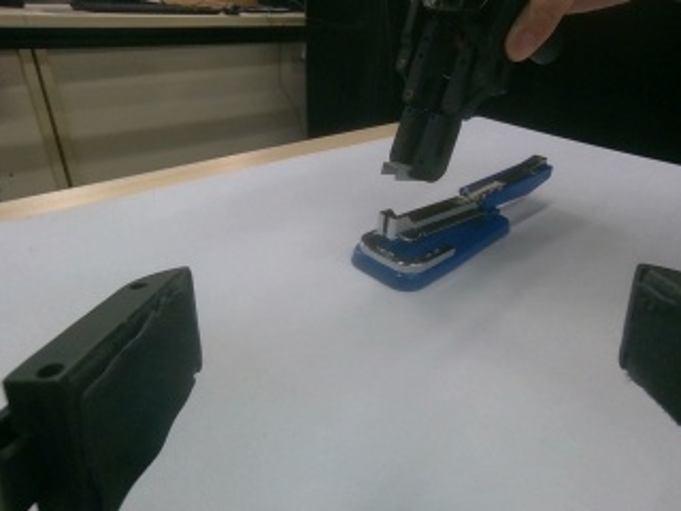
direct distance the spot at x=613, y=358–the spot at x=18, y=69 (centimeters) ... 147.8
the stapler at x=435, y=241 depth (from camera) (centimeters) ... 30.9
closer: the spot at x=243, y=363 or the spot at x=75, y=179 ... spot at x=243, y=363
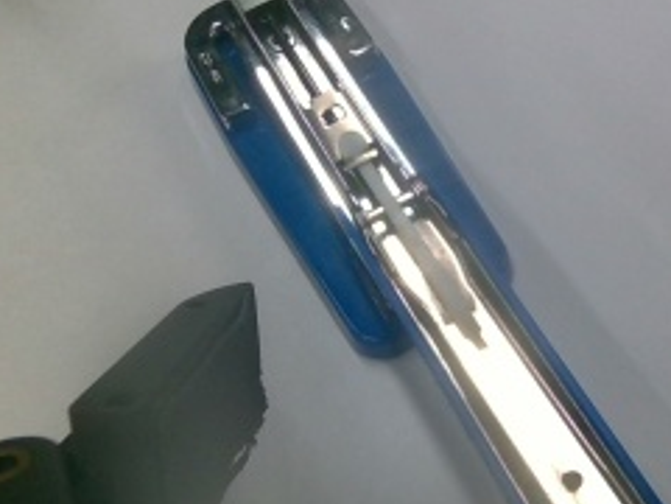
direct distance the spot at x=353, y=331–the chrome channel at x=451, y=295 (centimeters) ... 3.5
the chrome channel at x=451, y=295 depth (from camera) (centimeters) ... 13.3
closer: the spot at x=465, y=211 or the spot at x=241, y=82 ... spot at x=465, y=211
